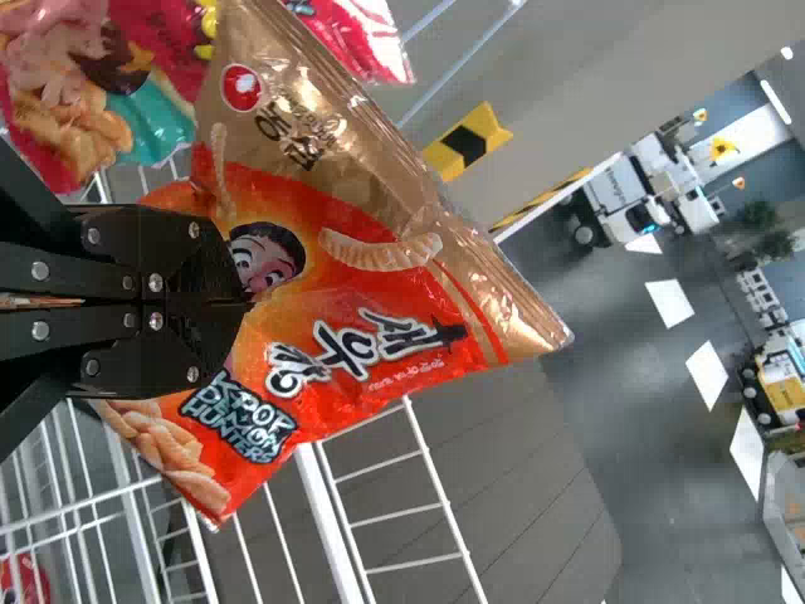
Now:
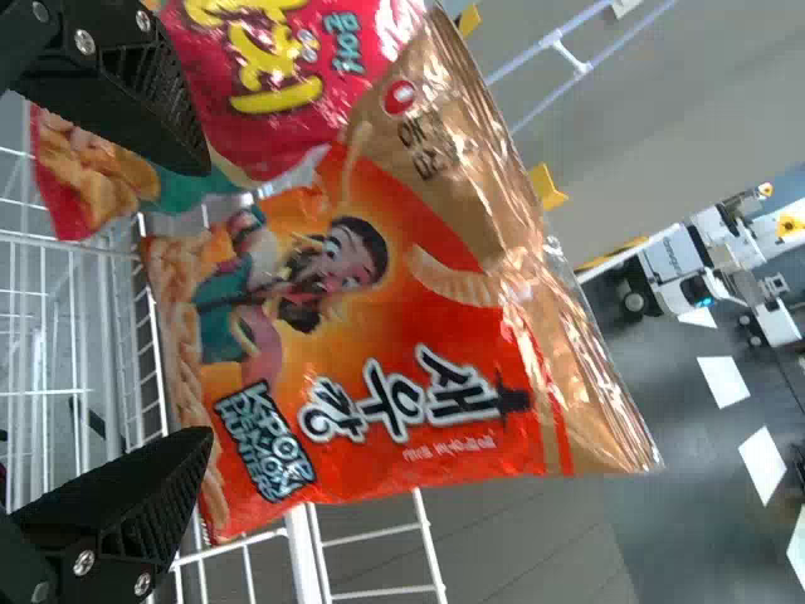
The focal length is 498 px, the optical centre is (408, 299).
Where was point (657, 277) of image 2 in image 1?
[603, 209]
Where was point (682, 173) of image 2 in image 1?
[617, 102]
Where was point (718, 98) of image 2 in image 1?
[646, 25]
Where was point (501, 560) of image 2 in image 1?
[476, 469]
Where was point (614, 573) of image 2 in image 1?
[577, 472]
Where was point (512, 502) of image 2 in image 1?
[482, 419]
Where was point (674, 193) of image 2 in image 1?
[612, 123]
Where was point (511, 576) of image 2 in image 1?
[486, 482]
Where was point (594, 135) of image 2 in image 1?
[532, 70]
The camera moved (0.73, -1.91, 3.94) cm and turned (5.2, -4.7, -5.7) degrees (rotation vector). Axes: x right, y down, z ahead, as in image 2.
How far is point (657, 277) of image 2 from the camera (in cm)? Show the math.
Same point in image 1: (603, 209)
Lens distortion: small
Corrected for the turn = (603, 209) rotated by (-5.2, 4.7, 5.7) degrees = (655, 275)
Shift in x = 655 − 657 = -2 px, too small to triangulate
Depth ≈ 371.1 cm
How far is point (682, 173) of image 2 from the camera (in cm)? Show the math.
Same point in image 1: (617, 102)
Lens distortion: small
Corrected for the turn = (617, 102) rotated by (-5.2, 4.7, 5.7) degrees = (677, 170)
Shift in x = 677 − 682 = -5 px, too small to triangulate
Depth ≈ 138.6 cm
